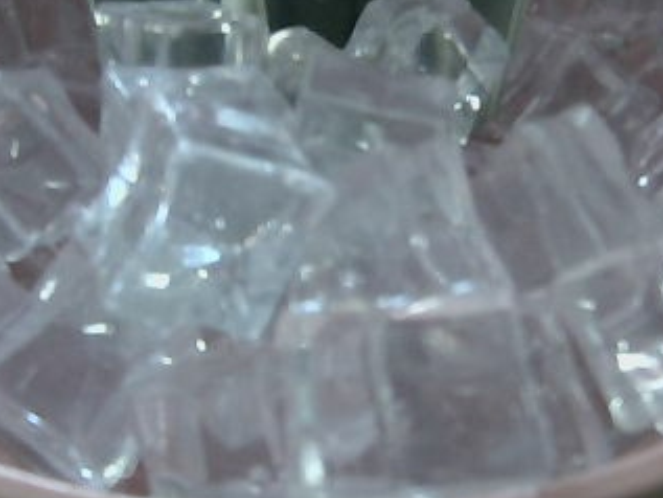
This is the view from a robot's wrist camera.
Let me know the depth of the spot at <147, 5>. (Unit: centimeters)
15.8

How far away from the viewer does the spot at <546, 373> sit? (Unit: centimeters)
12.5

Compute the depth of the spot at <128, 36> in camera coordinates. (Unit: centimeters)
15.5

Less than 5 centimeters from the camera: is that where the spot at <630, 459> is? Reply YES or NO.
NO.

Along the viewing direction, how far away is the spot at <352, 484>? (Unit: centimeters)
11.2

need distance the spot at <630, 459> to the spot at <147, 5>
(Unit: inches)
4.0

